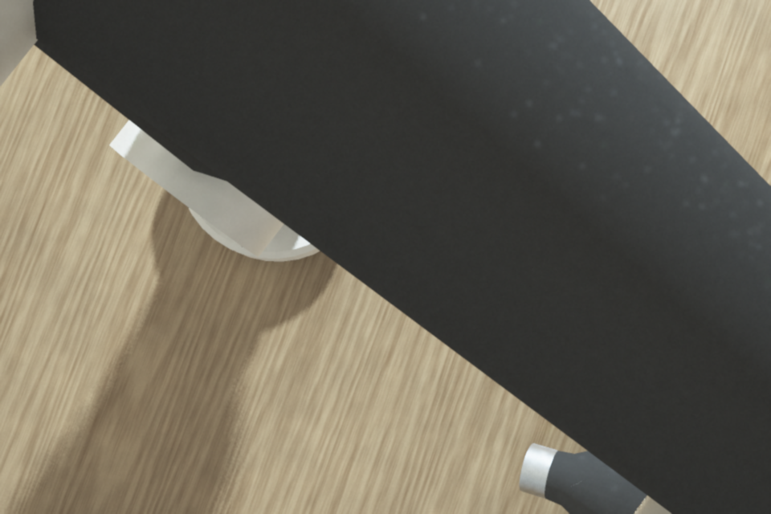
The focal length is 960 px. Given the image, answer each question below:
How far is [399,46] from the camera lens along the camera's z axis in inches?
5.95

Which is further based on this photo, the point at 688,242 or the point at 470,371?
the point at 470,371

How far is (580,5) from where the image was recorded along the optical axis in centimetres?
17.6

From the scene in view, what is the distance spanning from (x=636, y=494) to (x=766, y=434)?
1.147ft

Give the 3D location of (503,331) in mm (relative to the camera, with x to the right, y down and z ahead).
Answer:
(23, 14, 183)

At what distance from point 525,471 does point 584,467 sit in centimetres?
3.6

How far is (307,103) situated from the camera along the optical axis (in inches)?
6.04

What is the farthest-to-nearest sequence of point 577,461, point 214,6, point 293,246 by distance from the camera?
point 293,246, point 577,461, point 214,6

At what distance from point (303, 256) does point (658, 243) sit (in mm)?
465

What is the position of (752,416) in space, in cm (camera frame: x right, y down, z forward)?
(7.4, 3.2, 19.3)

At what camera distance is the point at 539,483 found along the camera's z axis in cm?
57.2

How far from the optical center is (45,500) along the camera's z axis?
0.630 m

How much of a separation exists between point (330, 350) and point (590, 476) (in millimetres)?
188

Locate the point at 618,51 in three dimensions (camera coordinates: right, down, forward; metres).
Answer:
(0.043, -0.038, 0.178)

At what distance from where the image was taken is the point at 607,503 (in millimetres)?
539

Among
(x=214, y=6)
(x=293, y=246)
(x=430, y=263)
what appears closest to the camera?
(x=214, y=6)

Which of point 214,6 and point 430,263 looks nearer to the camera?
point 214,6

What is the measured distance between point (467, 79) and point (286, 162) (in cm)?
3.3

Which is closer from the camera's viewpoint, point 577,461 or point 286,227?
point 577,461

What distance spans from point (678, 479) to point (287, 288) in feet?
1.479

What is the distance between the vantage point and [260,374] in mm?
635

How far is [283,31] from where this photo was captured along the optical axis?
147mm

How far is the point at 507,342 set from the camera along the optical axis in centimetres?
18.6
